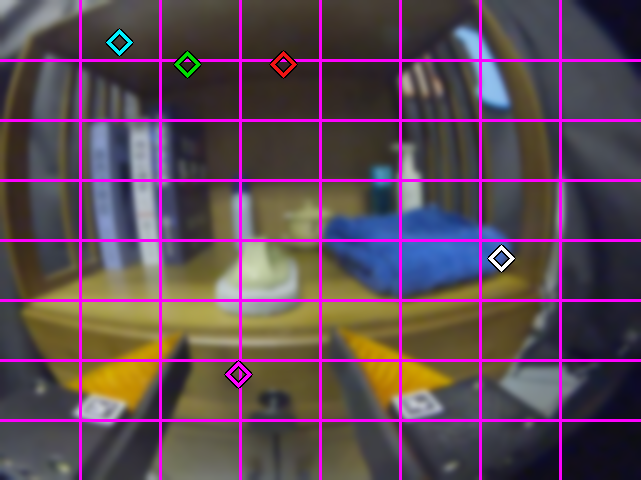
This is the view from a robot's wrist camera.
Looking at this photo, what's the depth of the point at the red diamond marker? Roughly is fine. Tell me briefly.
I'd estimate 0.41 metres.
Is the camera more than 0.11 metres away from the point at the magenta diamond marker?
yes
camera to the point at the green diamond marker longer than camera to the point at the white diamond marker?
yes
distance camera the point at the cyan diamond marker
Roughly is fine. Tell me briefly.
Depth: 0.21 metres.
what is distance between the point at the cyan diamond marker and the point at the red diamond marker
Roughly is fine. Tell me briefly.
The distance is about 0.28 metres.
